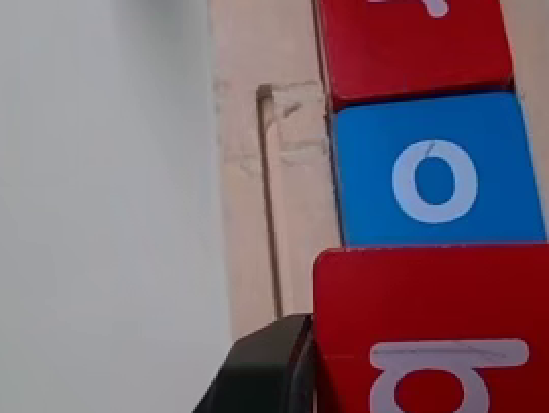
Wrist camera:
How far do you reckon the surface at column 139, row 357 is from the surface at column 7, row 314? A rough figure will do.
25 mm
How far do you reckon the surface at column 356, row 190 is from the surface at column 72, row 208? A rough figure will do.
52 mm
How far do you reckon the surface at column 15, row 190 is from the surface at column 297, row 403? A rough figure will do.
90 mm
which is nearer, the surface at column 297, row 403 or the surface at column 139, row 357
The surface at column 297, row 403
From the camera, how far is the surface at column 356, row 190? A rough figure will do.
129 mm
